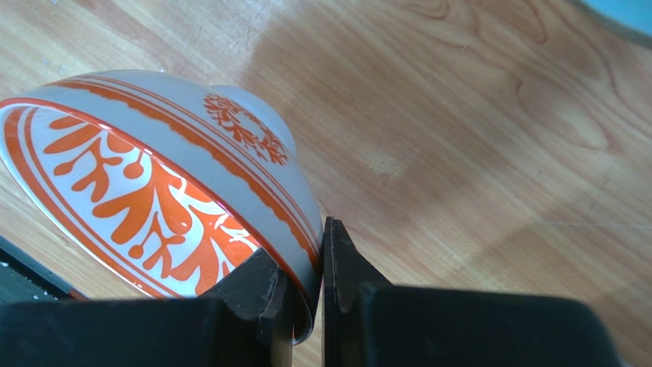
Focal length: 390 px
Quick one: pixel <166, 122> or the small red-and-white patterned ceramic bowl @ <152, 182>, which is farther out from the camera? Answer in JSON.
Answer: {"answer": "small red-and-white patterned ceramic bowl @ <152, 182>"}
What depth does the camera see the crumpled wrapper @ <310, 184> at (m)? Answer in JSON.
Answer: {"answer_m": null}
I'd like the distance from the camera to pixel <603, 301>. Answer in m. Answer in JSON.
Answer: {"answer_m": 0.200}
